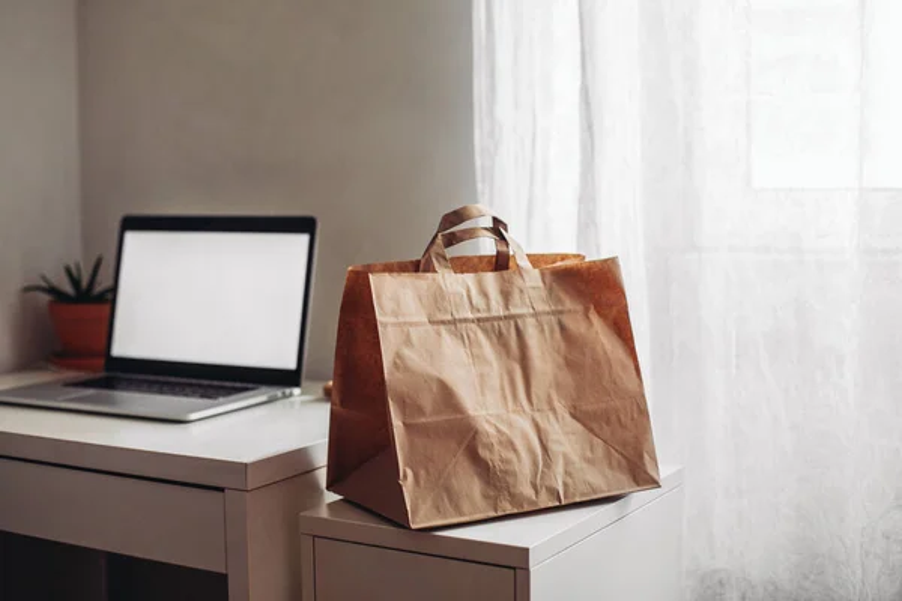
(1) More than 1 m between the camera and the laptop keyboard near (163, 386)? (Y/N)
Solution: Y
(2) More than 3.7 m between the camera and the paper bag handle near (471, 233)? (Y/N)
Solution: N
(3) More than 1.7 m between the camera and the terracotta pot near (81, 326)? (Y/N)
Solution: Y
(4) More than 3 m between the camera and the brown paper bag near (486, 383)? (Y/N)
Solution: N
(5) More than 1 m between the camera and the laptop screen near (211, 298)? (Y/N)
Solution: Y
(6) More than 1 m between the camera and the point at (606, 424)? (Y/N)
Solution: Y
